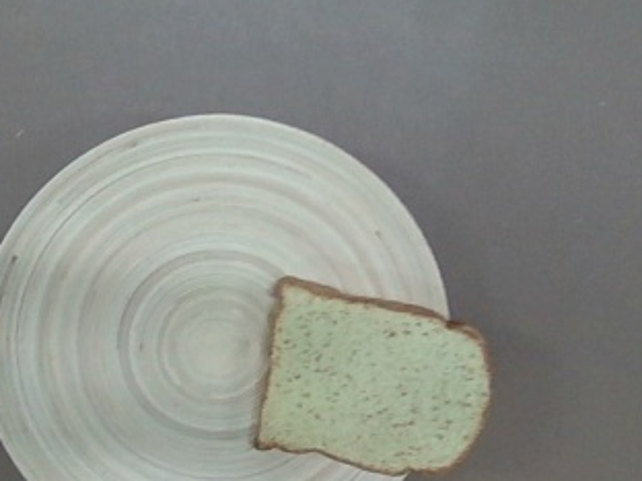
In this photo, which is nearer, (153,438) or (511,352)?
(153,438)

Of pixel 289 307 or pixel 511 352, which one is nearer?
pixel 289 307

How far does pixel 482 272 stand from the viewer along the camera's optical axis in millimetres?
550

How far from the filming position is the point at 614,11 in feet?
1.752

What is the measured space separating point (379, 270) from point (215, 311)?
0.361 feet

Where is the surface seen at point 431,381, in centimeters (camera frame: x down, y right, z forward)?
(8.8, 6.8, 49.7)

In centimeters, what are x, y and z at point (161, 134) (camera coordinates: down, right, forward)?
(-6.2, -9.5, 47.5)

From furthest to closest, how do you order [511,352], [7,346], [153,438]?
[511,352] → [153,438] → [7,346]

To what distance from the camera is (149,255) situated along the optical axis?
0.505 metres

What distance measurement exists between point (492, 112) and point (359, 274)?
0.134m

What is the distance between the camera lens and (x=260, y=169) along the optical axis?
1.628 ft

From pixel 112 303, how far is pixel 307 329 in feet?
0.418

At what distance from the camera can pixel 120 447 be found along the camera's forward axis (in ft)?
1.694

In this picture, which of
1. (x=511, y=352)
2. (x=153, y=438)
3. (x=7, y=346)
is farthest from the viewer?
(x=511, y=352)

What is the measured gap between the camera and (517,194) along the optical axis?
21.43 inches

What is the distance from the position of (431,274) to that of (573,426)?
168mm

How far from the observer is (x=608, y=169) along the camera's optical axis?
0.548 meters

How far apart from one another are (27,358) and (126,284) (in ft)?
0.260

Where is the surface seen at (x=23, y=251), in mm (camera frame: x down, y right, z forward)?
(7, -181, 474)

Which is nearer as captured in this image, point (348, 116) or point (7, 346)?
point (7, 346)

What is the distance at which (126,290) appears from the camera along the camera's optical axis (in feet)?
1.663

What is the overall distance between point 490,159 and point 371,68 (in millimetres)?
97

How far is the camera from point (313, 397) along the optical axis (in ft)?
1.671
